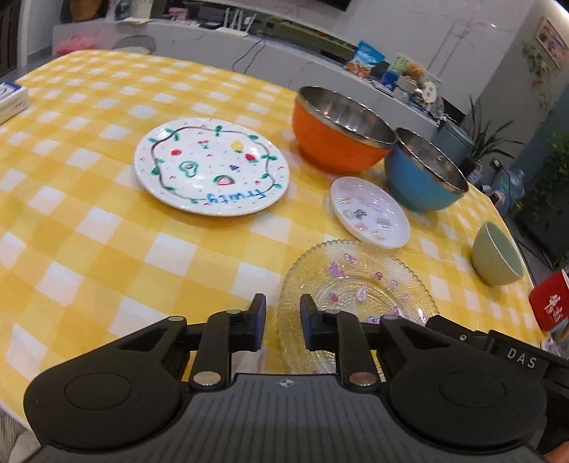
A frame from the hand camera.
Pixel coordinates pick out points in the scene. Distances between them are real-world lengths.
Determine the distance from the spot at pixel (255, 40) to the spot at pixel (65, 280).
about 1594 mm
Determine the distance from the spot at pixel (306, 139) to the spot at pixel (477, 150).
about 2009 mm
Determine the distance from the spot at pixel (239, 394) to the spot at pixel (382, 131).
about 321 mm
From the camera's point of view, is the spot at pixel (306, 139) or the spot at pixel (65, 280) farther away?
the spot at pixel (306, 139)
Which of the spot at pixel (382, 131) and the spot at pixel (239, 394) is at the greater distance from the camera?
the spot at pixel (382, 131)
